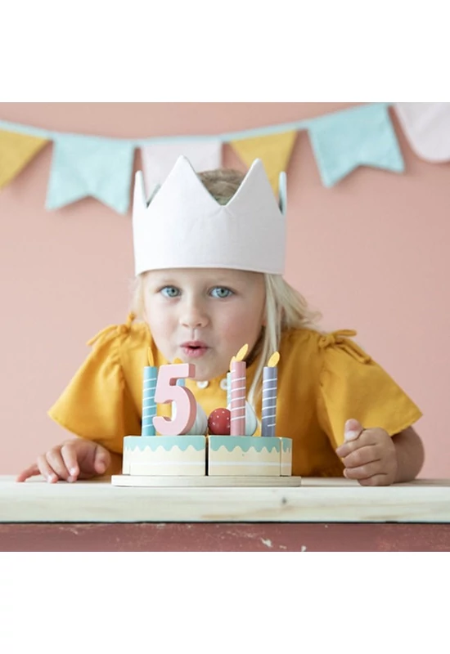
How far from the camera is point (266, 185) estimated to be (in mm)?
1244

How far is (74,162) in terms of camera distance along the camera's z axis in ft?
7.39

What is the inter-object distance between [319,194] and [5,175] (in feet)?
2.53

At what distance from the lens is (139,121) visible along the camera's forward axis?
2.30m

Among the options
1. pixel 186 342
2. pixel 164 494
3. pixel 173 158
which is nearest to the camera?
pixel 164 494

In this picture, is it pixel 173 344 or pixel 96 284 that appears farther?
pixel 96 284

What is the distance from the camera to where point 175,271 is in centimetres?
125

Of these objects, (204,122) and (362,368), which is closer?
(362,368)

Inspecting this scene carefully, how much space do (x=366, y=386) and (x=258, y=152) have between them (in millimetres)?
1050

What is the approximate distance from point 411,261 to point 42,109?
0.99 meters

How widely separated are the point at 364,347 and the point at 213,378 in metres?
0.96

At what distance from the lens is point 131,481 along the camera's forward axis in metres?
0.88

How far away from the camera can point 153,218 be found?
1.25m

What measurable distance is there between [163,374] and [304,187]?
137 cm

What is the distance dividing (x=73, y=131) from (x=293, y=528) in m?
1.71

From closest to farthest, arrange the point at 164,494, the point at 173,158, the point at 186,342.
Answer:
the point at 164,494, the point at 186,342, the point at 173,158

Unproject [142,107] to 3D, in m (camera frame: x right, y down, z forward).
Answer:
(-0.21, -0.55, 2.31)

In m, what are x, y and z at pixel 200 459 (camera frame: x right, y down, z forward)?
(-0.02, 0.13, 0.89)

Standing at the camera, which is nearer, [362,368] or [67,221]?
[362,368]

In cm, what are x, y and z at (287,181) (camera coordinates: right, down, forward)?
(15, -36, 224)

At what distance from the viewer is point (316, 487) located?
2.82 ft

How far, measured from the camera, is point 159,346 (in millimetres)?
1326

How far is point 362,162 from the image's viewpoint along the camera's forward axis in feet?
7.32
